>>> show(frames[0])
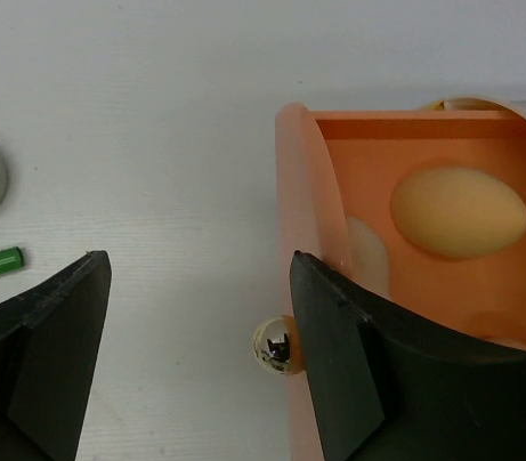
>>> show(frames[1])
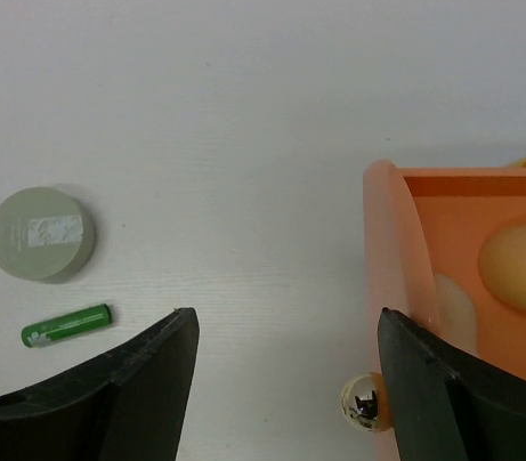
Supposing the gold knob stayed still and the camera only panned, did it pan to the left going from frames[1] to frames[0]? No.
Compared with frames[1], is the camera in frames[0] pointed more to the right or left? Right.
